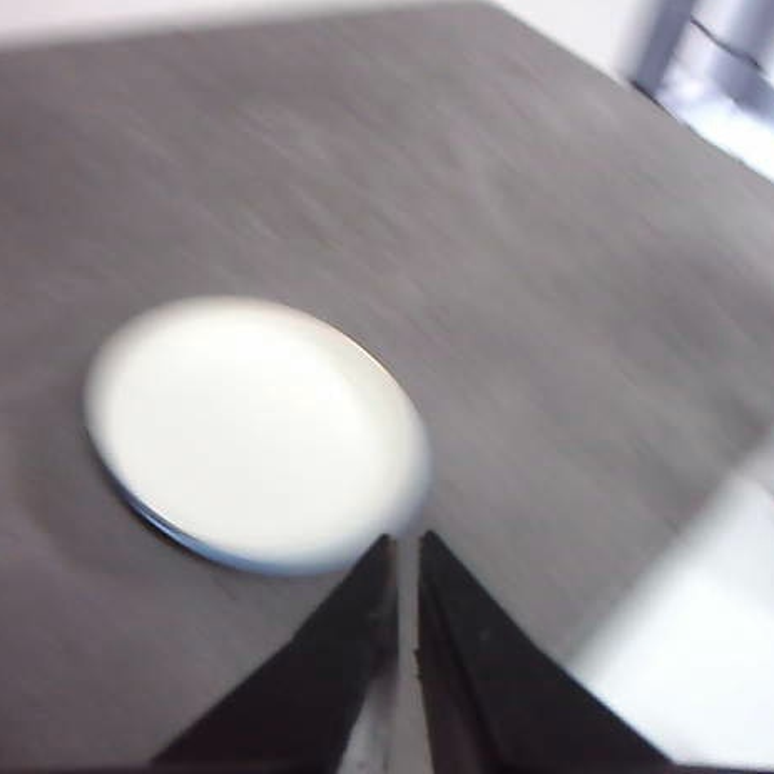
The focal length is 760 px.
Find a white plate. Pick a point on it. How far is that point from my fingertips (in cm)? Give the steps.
Where the fingertips would meet: at (415, 556), depth ~ 12.3 cm
White plate: at (256, 435), depth ~ 51.4 cm
Ahead = object depth - fingertip depth = 51.4 - 12.3 = 39.1 cm
Right of the fingertips ~ -10.4 cm
Down from the fingertips ~ 1.2 cm
Straight-line distance = sqrt(ahead**2 + right**2 + down**2) = sqrt(39.1**2 + (-10.4)**2 + 1.2**2) = 40.5 cm
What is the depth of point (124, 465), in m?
0.470
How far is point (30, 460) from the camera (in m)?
0.464
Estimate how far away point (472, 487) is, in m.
0.529
